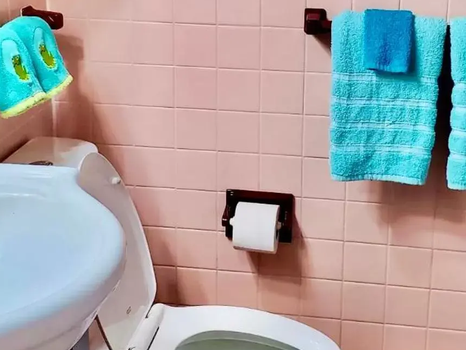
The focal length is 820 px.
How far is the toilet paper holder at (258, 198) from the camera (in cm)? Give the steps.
Opposite edges: (221, 216), (294, 216)
Actual size ≈ 18.1 cm
Size in pixels = 294 - 221 = 73 px
Depth = focal length · actual size / size in pixels = 820 · 18.1 / 73 = 203.3 cm
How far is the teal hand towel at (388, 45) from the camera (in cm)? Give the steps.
Opposite edges: (387, 9), (388, 74)
Actual size ≈ 14.1 cm
Size in pixels = √((388 - 387)² + (74 - 9)²) = 65 px
Depth = focal length · actual size / size in pixels = 820 · 14.1 / 65 = 177.9 cm
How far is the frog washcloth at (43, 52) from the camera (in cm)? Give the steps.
Opposite edges: (23, 15), (63, 90)
Actual size ≈ 17.9 cm
Size in pixels = √((63 - 23)² + (90 - 15)²) = 85 px
Depth = focal length · actual size / size in pixels = 820 · 17.9 / 85 = 172.7 cm
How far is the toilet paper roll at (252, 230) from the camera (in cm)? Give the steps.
Opposite edges: (254, 202), (254, 252)
Actual size ≈ 11.9 cm
Size in pixels = 252 - 202 = 50 px
Depth = focal length · actual size / size in pixels = 820 · 11.9 / 50 = 195.2 cm
